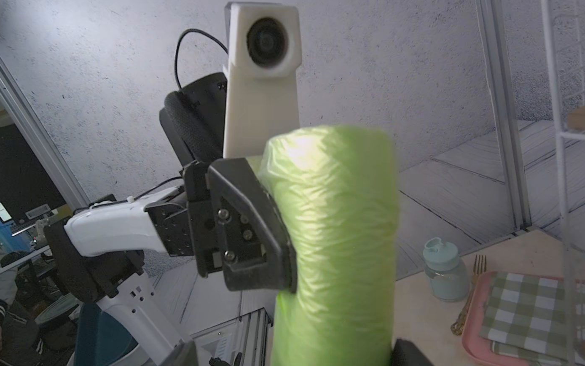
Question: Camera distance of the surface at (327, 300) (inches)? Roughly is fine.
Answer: approx. 3 inches

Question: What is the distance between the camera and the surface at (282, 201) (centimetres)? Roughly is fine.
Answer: approx. 10 centimetres

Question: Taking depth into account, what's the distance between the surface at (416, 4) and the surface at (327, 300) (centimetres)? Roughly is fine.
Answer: approx. 69 centimetres

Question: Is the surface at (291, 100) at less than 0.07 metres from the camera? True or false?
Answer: false

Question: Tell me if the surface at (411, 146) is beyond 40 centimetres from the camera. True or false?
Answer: true

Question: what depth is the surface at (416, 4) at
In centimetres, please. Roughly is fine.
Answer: approx. 60 centimetres

